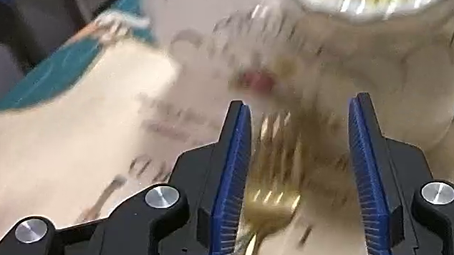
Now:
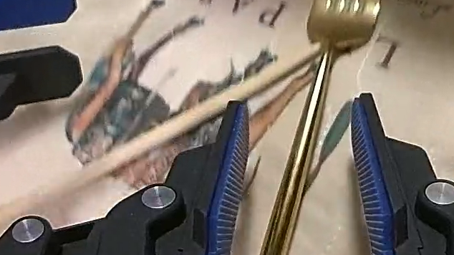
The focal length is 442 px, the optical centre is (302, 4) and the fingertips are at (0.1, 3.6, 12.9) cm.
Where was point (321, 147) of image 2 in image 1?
out of view
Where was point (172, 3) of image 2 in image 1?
[131, 183]
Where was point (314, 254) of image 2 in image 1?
out of view
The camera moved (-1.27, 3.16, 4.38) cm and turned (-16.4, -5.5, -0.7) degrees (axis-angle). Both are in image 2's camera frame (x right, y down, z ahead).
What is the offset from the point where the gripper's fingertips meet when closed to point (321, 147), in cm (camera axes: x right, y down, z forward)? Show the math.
Match in image 1: out of view, so can't triangulate
Depth by eye ≈ 13.9 cm
Right of the camera ≈ 0.6 cm
Down from the camera ≈ 4.7 cm
From the fingertips = (right, down, depth) − fingertips = (0.6, 4.7, 13.9) − (0.1, 3.6, 12.9) = (0.5, 1.1, 1.0) cm
Would closing now pinch that exact spot? maybe
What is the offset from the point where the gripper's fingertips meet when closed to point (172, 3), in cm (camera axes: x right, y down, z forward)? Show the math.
Match in image 1: (131, 183)
Lens distortion: too large to triangulate
Depth by eye ≈ 19.3 cm
Right of the camera ≈ -5.9 cm
Down from the camera ≈ -0.1 cm
From the fingertips = (right, down, depth) − fingertips = (-5.9, -0.1, 19.3) − (0.1, 3.6, 12.9) = (-6.0, -3.7, 6.4) cm
Would closing now pinch that exact spot? no
